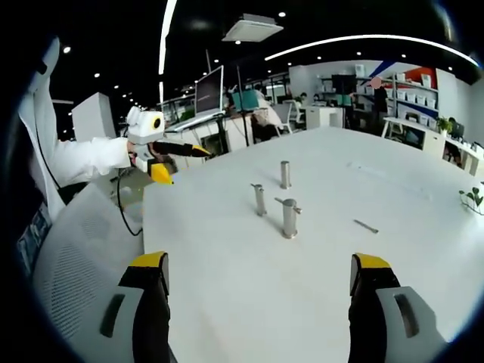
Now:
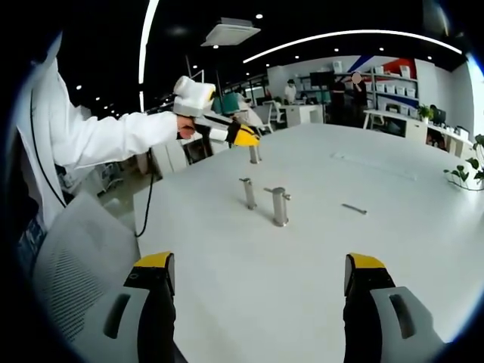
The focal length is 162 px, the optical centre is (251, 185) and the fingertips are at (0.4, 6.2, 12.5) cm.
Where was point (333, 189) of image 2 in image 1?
[346, 202]
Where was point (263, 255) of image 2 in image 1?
[267, 267]
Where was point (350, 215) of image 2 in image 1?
[361, 233]
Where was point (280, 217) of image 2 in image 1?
[289, 229]
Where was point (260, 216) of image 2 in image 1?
[269, 225]
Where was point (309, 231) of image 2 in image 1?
[317, 246]
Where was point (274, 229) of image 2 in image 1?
[282, 241]
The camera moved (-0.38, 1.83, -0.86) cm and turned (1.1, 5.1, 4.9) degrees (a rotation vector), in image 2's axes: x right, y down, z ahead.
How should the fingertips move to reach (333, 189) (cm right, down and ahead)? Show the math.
In image 1: (346, 202)
Lens distortion: too large to triangulate
Estimated depth ≈ 31.9 cm
Right of the camera ≈ 17.8 cm
Down from the camera ≈ 0.9 cm
From the fingertips = (right, down, depth) − fingertips = (17.8, 0.9, 31.9) − (0.4, 6.2, 12.5) = (17.4, -5.3, 19.4) cm
Between the fingers? no
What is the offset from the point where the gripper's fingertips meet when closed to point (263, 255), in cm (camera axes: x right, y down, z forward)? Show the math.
In image 1: (267, 267)
Lens distortion: too large to triangulate
Estimated depth ≈ 21.2 cm
Right of the camera ≈ 1.8 cm
Down from the camera ≈ 9.8 cm
From the fingertips = (right, down, depth) − fingertips = (1.8, 9.8, 21.2) − (0.4, 6.2, 12.5) = (1.4, 3.6, 8.7) cm
Between the fingers? no
